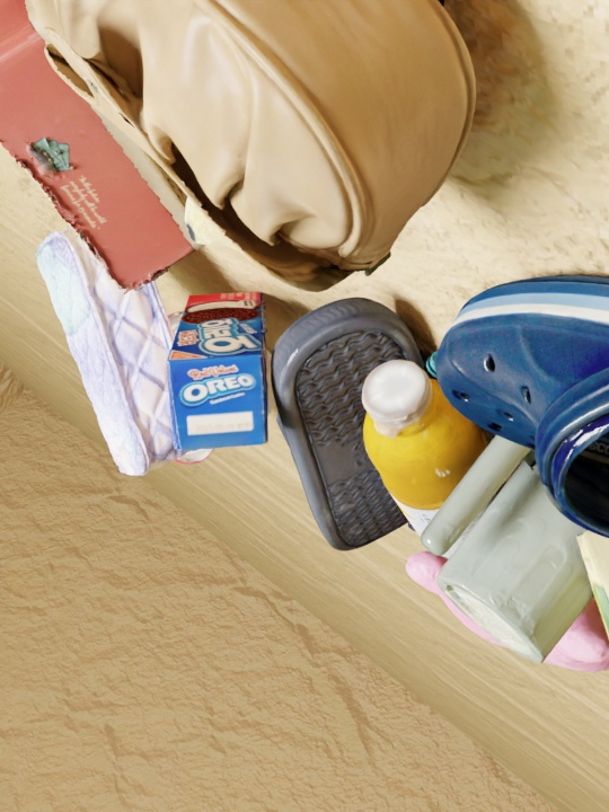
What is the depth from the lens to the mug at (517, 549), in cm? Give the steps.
Edges: (447, 498), (587, 603)
Physical span across the line of sight ≈ 10.2 cm
Apparent span = √((587 − 447)² + (603 − 498)²) = 175 px
Focal length ≈ 1030 px
Depth = focal length × physical span ÷ apparent span = 1030 × 10.2 ÷ 175 = 60.0 cm
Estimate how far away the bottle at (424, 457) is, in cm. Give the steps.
Edges: (362, 386), (456, 486)
Physical span across the line of sight ≈ 8.4 cm
Apparent span = √((456 − 362)² + (486 − 386)²) = 137 px
Depth = focal length × physical span ÷ apparent span = 1030 × 8.4 ÷ 137 = 63.2 cm
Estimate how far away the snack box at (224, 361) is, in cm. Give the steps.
Edges: (215, 293), (219, 447)
Physical span across the line of sight ≈ 10.0 cm
Apparent span = √((219 − 215)² + (447 − 293)²) = 154 px
Depth = focal length × physical span ÷ apparent span = 1030 × 10.0 ÷ 154 = 66.9 cm
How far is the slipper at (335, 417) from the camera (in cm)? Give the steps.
Edges: (349, 297), (349, 550)
Physical span across the line of sight ≈ 16.8 cm
Apparent span = 550 − 297 = 253 px
Depth = focal length × physical span ÷ apparent span = 1030 × 16.8 ÷ 253 = 68.4 cm
